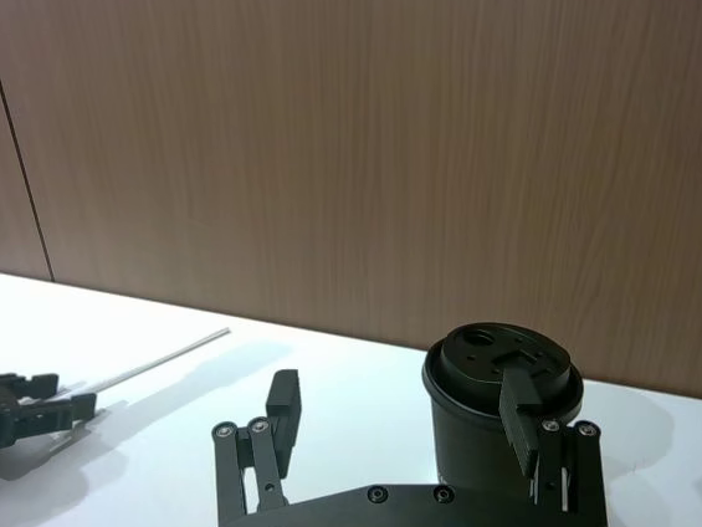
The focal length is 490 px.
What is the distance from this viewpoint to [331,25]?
405 millimetres

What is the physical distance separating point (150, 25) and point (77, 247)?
290mm

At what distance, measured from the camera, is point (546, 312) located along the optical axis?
1.400 feet

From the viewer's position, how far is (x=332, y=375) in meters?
0.443

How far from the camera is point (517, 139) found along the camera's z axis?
385mm

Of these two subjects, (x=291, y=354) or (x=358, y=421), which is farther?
(x=291, y=354)

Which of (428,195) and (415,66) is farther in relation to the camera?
(428,195)

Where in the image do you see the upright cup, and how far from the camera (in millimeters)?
(461,431), 257 millimeters

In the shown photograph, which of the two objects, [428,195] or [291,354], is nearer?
[428,195]

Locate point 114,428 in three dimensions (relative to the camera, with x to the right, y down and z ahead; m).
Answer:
(-0.184, 0.129, 0.381)

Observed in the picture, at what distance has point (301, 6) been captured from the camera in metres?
0.408

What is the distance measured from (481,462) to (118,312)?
1.507 feet

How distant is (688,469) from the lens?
33.2 centimetres

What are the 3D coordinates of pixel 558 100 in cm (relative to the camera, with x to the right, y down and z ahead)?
(15.7, -12.3, 36.4)

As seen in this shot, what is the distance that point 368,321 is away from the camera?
0.497 meters

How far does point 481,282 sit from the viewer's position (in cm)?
43.9

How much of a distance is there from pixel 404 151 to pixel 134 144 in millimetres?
290

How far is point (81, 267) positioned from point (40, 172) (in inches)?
4.75
